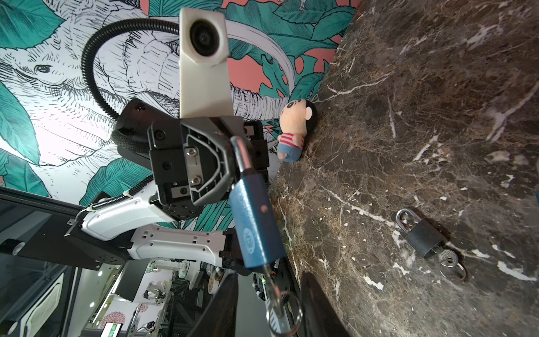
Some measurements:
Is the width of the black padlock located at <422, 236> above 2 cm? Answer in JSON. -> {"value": true}
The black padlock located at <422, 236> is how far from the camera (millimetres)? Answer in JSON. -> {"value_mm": 218}
